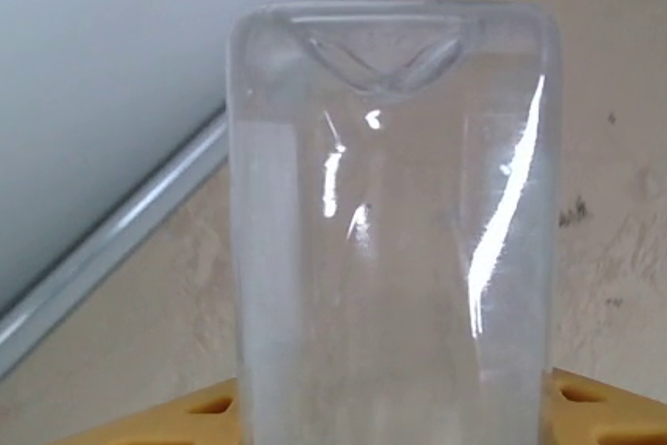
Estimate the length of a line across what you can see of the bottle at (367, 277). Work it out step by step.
Real size ≈ 3.6 cm
Edges: (237, 277), (551, 277)
Size in pixels = 551 - 237 = 314 px
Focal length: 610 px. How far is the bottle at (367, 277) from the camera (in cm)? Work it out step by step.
Distance from the camera = focal length * real size / size in pixels = 610 * 3.6 / 314 = 7.0 cm
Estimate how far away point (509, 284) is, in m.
0.070
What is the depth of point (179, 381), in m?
0.437
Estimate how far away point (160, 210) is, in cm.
52.1
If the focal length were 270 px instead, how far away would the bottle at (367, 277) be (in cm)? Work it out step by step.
Distance from the camera = focal length * real size / size in pixels = 270 * 3.6 / 314 = 3.1 cm
